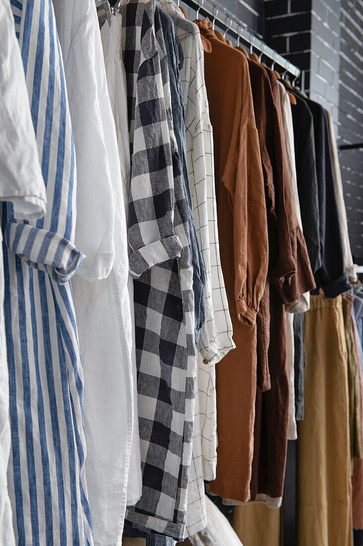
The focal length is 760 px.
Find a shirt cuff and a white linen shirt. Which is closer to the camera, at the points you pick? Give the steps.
Shirt cuff: pixel (44, 250), depth ≈ 118.4 cm
White linen shirt: pixel (303, 298), depth ≈ 209.5 cm
Comparison: 118.4 < 209.5
Closer: shirt cuff
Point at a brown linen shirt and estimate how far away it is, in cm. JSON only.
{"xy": [235, 255], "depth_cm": 184.6}
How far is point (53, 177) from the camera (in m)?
1.225
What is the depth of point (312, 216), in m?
2.216
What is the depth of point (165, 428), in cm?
155.3
